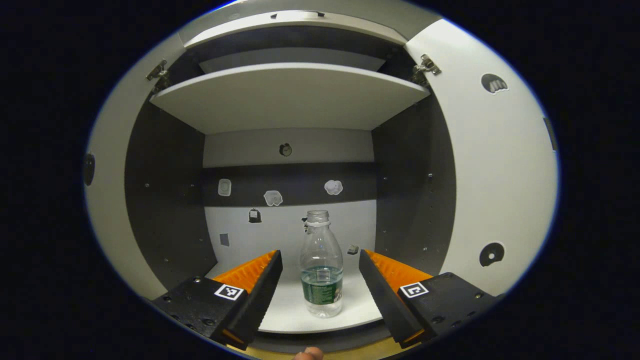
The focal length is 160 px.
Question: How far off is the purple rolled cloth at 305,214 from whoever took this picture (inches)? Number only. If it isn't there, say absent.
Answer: absent

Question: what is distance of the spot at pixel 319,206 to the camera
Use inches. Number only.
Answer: 14.8

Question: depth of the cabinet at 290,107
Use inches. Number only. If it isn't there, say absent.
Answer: 10.9

